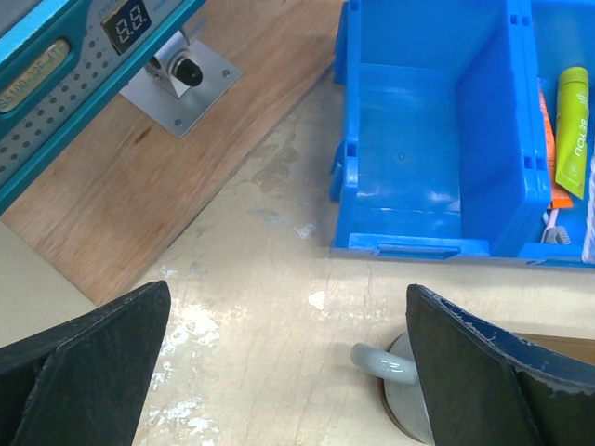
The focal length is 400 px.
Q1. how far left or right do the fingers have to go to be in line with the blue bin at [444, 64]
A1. 0.160 m to the right

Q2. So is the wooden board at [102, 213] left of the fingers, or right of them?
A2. Left

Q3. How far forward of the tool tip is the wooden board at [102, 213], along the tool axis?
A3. 0.186 m

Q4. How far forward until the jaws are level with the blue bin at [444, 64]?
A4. 0.345 m

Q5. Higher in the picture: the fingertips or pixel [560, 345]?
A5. The fingertips

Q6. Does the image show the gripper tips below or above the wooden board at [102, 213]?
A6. Below

